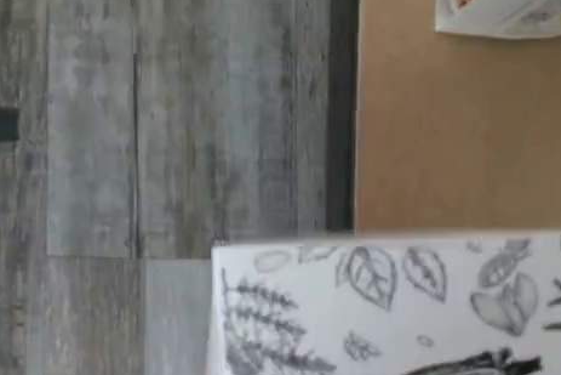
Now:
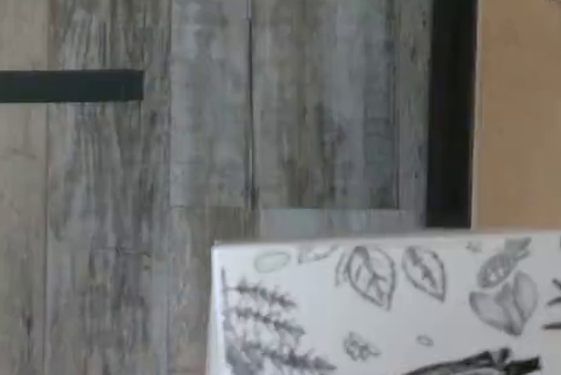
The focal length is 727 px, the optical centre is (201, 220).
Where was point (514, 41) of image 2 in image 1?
[397, 80]
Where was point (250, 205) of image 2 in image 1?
[134, 255]
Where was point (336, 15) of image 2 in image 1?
[228, 48]
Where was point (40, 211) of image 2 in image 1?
out of view
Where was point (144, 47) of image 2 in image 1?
[19, 84]
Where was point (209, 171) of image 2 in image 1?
[89, 218]
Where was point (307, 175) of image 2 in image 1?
[197, 222]
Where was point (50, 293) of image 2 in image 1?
out of view
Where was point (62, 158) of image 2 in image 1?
out of view
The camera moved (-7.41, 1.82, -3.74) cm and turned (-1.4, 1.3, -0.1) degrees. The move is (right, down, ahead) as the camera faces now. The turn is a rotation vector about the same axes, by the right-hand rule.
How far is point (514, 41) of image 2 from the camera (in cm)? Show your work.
In image 1: (397, 80)
Lens distortion: small
Without the rotation = (397, 80) rotated by (1.4, -1.3, 0.1) degrees = (381, 63)
Shift in x = 381 - 514 = -133 px
Pixels from centre = 381 - 201 = 180 px
Depth = (focal length * move right - pixels from centre * move ahead) / shift = (727 * (-7.41) - 180 * (-3.74)) / (-133) = (-5387.07 - (-673.2)) / (-133) = -4713.87 / (-133) = 35.4 cm
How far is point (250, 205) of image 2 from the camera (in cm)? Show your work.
In image 1: (134, 255)
Lens distortion: small
Without the rotation = (134, 255) rotated by (1.4, -1.3, 0.1) degrees = (117, 237)
Shift in x = 117 - 250 = -133 px
Pixels from centre = 117 - 201 = -84 px
Depth = (focal length * move right - pixels from centre * move ahead) / shift = (727 * (-7.41) - (-84) * (-3.74)) / (-133) = (-5387.07 - 314.16) / (-133) = -5701.23 / (-133) = 42.9 cm
